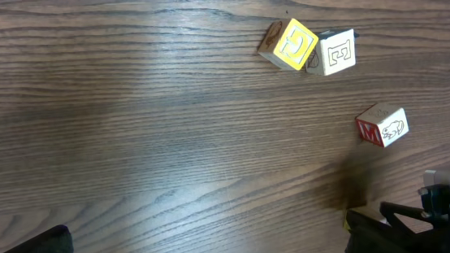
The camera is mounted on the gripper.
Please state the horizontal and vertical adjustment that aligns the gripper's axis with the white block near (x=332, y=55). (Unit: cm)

Move 10.6 cm right and 4.4 cm up.

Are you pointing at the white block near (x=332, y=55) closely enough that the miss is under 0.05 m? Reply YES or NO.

NO.

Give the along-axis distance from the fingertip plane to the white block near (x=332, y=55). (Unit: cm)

Something like 15.7 cm.

